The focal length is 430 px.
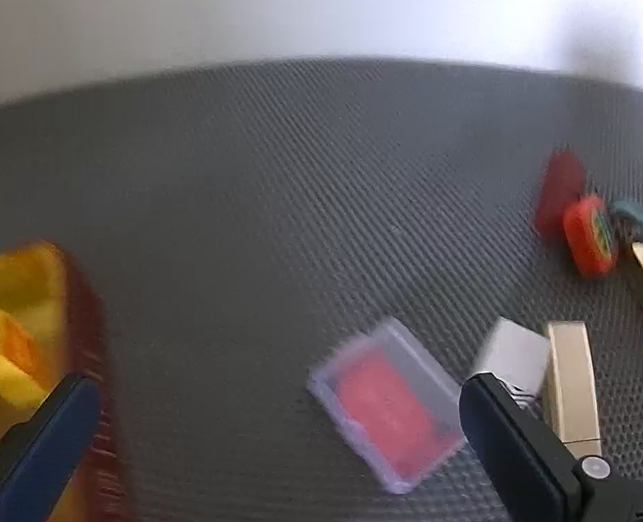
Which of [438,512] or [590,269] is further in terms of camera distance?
[590,269]

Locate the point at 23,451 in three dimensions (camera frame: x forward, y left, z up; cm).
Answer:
(6.4, 5.8, -3.9)

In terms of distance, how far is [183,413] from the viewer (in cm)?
19.6

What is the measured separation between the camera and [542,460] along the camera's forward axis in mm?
72

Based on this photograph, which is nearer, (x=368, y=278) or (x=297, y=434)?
(x=297, y=434)

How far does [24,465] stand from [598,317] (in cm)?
27.8

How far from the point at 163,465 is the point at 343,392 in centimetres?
9.4

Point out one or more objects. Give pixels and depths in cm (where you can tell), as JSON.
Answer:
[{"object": "clear case", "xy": [387, 404]}, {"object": "toffee box", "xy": [4, 328], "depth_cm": 19.1}, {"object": "grey mat", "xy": [256, 171], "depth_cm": 29.8}]

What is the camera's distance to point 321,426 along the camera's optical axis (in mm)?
193

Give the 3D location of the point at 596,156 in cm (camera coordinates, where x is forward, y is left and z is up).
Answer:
(31.0, -24.0, 8.7)

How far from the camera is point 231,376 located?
0.209 meters

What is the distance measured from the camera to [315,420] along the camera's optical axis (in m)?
0.195

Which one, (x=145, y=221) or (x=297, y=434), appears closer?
(x=297, y=434)

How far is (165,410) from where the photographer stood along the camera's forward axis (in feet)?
0.644

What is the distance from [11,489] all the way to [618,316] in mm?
294

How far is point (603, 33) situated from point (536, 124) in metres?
0.171

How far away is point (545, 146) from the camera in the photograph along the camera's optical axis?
0.316 meters

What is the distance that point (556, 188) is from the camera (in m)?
0.257
